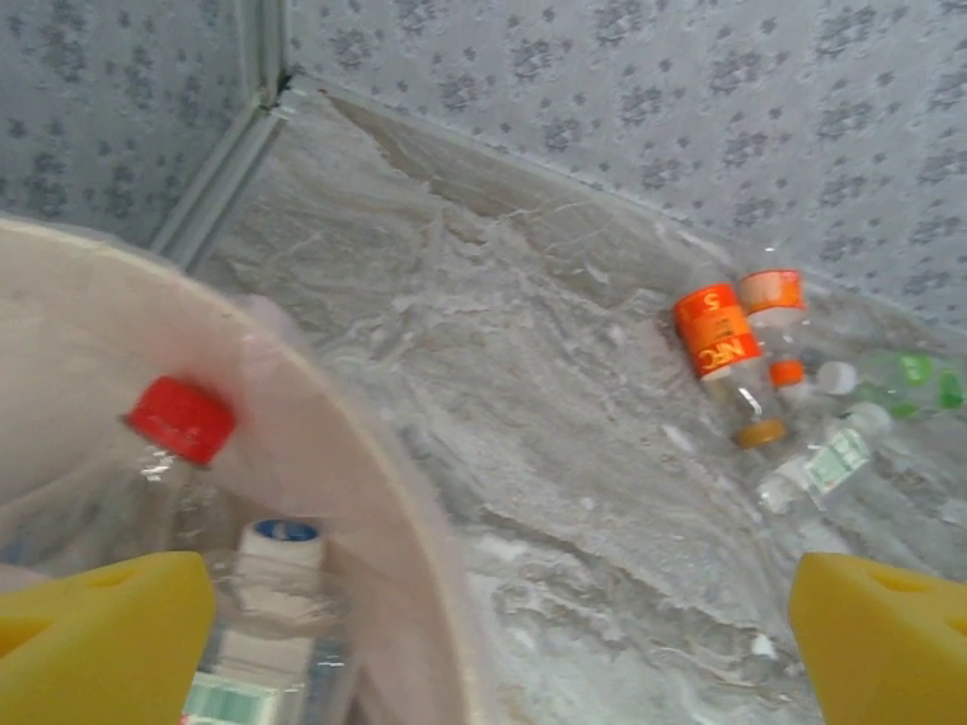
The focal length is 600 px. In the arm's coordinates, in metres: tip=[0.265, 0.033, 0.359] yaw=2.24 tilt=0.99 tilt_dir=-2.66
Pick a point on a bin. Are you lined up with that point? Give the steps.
Bin: at (310, 453)
Going straight down, the gripper lands at: (441, 619)
Gap right in the picture ≈ -0.035 m
Gap up in the picture ≈ 0.044 m
Picture right, in the arm's axes = (cos(yaw), sin(yaw)) = (cos(2.24), sin(2.24)) = (-0.620, 0.784)
Picture up, in the arm's axes = (-sin(yaw), cos(yaw)) = (-0.784, -0.620)
Move = gap right · picture right + gap up · picture up = -0.035 · (-0.620, 0.784) + 0.044 · (-0.784, -0.620) = (-0.013, -0.055) m
Goal = tip + move = (0.265, 0.033) + (-0.013, -0.055) = (0.252, -0.022) m
Distance to move = √((-0.013)² + (-0.055)²) = 0.057 m
Lined up (within 0.02 m)? 0.057 ≥ 0.02, so no
